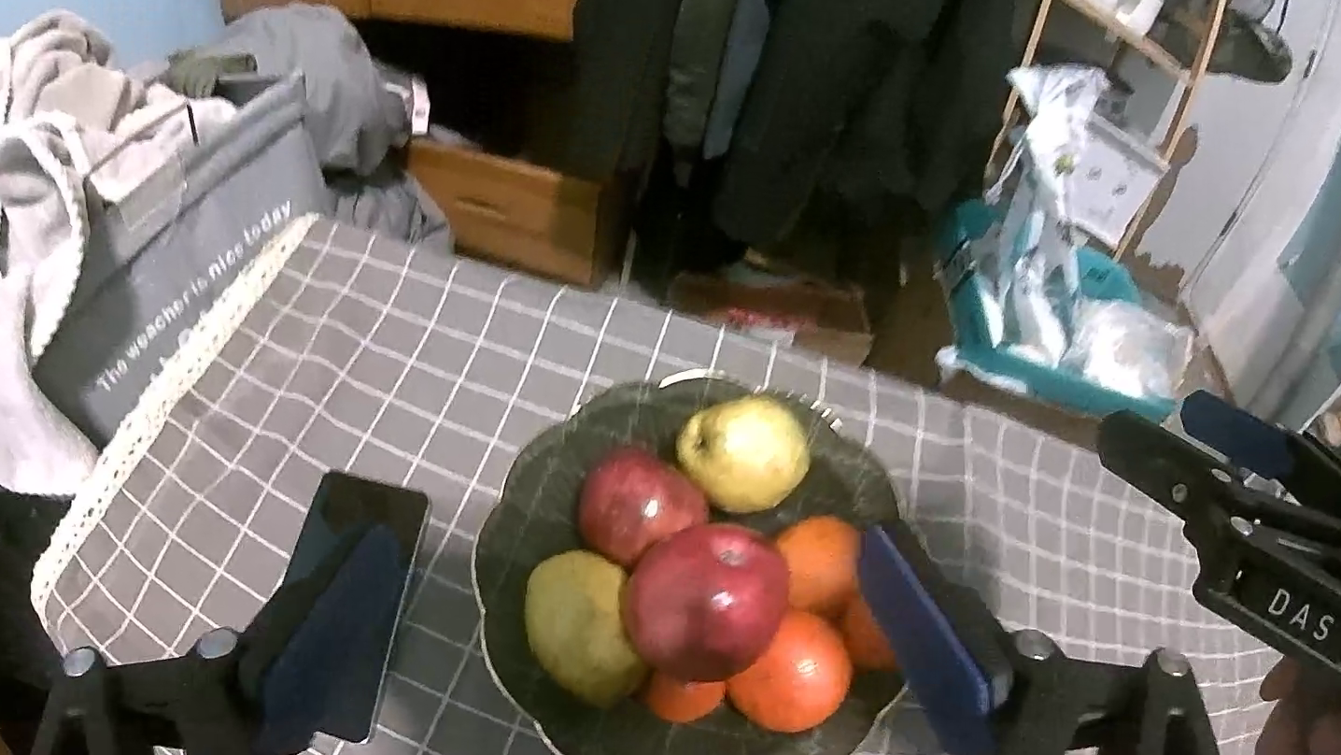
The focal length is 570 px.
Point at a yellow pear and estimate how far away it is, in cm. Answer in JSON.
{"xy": [743, 451], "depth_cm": 29.1}
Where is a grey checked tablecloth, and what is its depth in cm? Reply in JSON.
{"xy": [367, 363], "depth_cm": 37.8}
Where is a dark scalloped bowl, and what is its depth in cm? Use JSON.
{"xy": [852, 485], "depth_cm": 32.8}
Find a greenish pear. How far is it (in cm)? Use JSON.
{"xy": [582, 624], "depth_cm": 24.2}
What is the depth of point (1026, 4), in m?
0.512
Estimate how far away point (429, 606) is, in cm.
28.9
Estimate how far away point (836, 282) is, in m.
0.855
